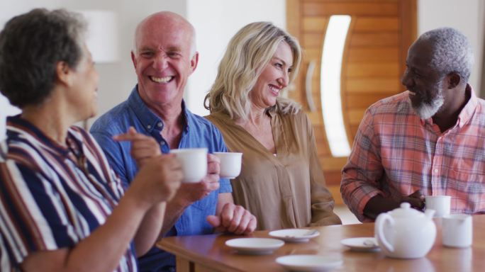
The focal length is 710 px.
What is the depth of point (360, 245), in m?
1.862
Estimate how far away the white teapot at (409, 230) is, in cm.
174.0
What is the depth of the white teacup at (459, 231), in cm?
190.4
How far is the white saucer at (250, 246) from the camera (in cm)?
184.5
